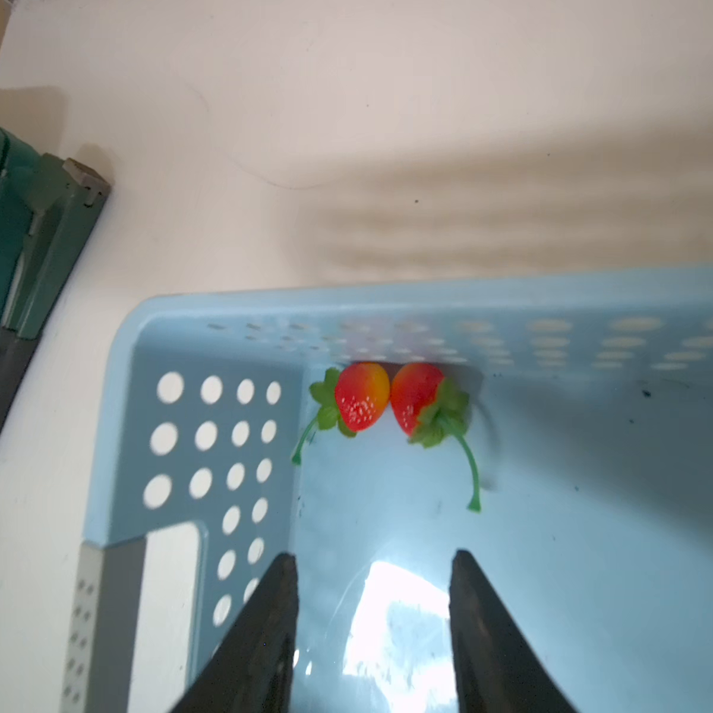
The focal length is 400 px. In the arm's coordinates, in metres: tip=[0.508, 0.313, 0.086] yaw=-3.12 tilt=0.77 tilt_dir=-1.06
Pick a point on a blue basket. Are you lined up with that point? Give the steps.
Blue basket: pixel (587, 290)
Where the gripper would land if lowered vertically: (429, 527)
Error right in the picture ≈ 0.051 m
Error up in the picture ≈ 0.055 m
Picture right, in the arm's axes = (cos(yaw), sin(yaw)) = (cos(-3.12), sin(-3.12)) = (-1.000, -0.022)
Picture up, in the arm's axes = (-sin(yaw), cos(yaw)) = (0.022, -1.000)
Move = error right × picture right + error up × picture up = 0.051 × (-1.000, -0.022) + 0.055 × (0.022, -1.000) = (-0.050, -0.056) m
New position = tip + move = (0.508, 0.313) + (-0.050, -0.056) = (0.458, 0.257) m
Length of the move = √((-0.050)² + (-0.056)²) = 0.075 m
Lined up (within 0.02 m)? 0.075 ≥ 0.02, so no
